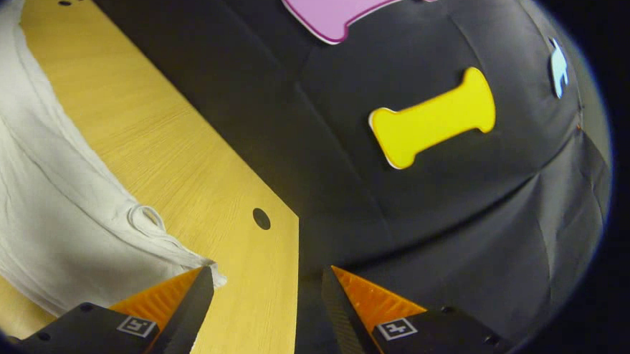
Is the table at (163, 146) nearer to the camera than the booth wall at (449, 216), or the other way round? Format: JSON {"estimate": "table"}
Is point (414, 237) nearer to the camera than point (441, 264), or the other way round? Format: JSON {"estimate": "point (441, 264)"}
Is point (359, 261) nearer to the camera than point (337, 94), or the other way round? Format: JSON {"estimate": "point (337, 94)"}
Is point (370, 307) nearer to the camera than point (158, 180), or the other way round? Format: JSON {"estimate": "point (370, 307)"}
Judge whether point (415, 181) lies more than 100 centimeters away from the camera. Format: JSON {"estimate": false}
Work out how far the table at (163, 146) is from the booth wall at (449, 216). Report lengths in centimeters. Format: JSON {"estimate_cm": 67.5}
